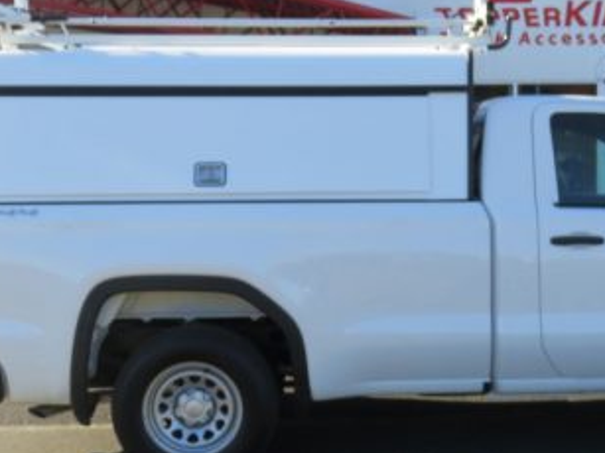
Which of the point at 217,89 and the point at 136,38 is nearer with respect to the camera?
the point at 217,89

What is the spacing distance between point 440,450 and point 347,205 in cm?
157

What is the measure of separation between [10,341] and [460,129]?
247 cm

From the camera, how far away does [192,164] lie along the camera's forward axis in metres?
5.65

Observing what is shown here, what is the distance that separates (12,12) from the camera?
617 centimetres

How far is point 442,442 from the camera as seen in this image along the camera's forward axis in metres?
6.31

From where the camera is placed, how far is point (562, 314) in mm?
5552

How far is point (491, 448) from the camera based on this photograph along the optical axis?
20.0 feet

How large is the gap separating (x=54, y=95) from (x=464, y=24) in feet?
8.22

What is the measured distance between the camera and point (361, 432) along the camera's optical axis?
21.9 ft

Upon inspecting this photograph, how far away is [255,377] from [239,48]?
5.73ft

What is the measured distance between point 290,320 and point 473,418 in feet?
6.02

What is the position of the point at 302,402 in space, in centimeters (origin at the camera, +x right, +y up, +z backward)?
(0, -91, -572)

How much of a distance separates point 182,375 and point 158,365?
0.14 meters

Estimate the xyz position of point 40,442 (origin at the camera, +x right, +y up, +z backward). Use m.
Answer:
(-1.52, -1.27, -6.71)

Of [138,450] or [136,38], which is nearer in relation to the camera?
[138,450]

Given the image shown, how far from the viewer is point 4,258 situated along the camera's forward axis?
221 inches

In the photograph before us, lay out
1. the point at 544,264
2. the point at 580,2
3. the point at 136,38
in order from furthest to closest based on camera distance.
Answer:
the point at 580,2 → the point at 136,38 → the point at 544,264

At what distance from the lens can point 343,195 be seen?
5595 mm

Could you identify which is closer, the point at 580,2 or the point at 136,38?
the point at 136,38

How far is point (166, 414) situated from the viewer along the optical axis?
576 cm

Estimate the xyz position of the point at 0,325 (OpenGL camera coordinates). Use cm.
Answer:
(-146, -49, -565)

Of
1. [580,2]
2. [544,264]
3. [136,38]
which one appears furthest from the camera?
[580,2]
